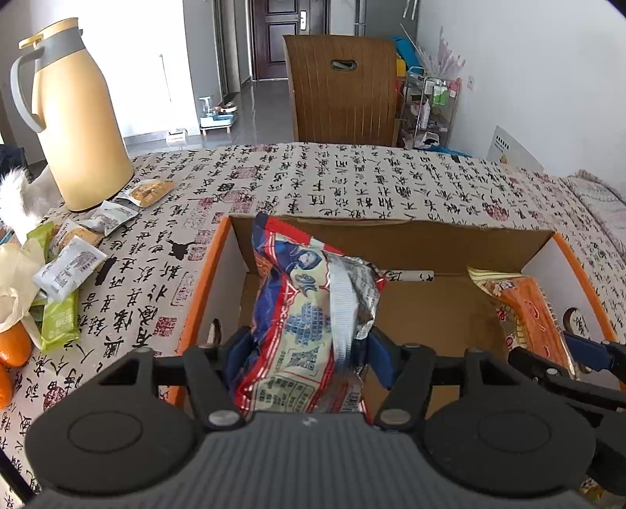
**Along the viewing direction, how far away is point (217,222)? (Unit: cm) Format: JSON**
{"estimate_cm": 33.3}

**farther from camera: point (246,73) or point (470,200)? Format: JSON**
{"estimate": "point (246,73)"}

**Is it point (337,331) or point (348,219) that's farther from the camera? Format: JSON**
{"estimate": "point (348,219)"}

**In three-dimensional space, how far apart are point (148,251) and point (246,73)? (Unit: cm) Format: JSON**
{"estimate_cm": 428.0}

